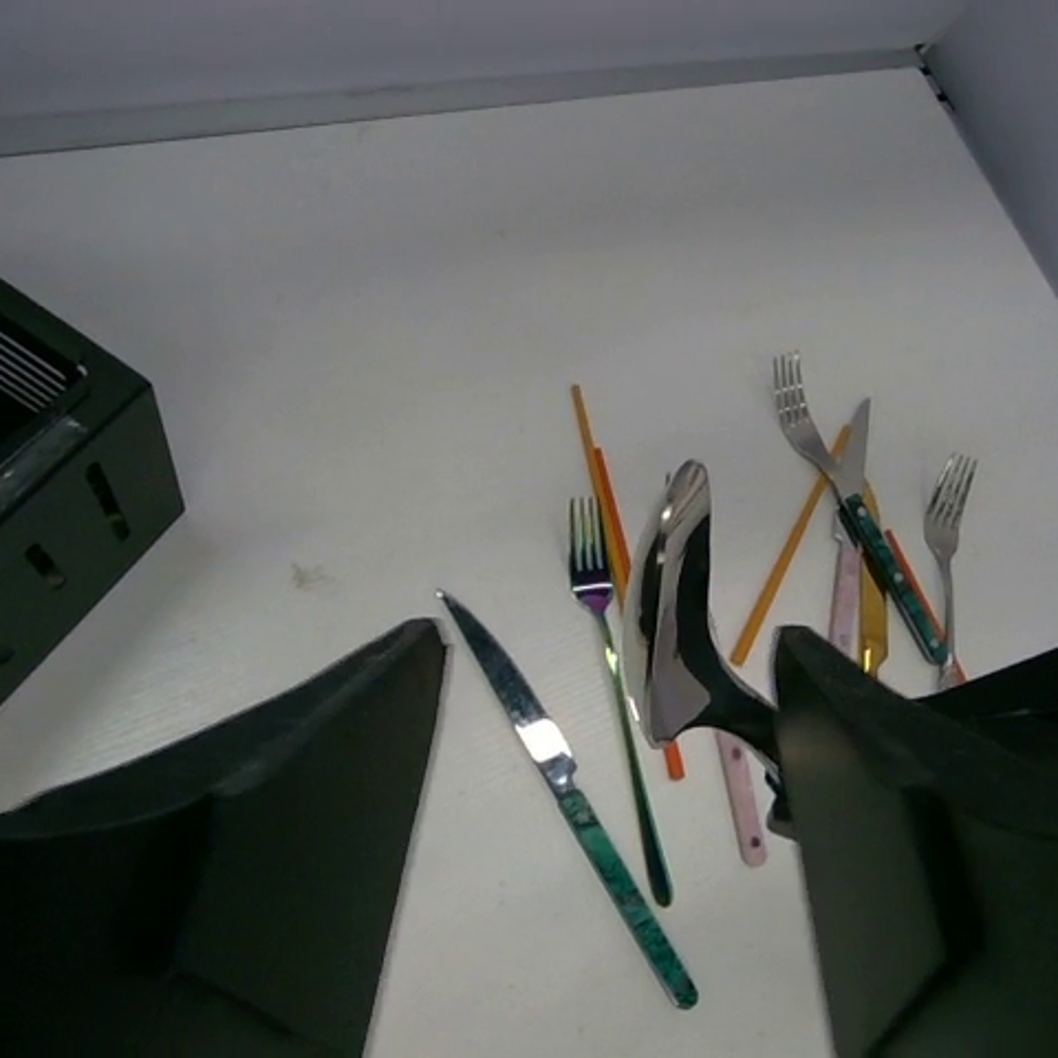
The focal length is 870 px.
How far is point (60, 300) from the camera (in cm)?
41.3
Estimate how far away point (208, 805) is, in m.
0.073
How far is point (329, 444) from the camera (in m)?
0.437
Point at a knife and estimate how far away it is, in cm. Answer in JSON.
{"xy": [543, 739], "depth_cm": 42.5}
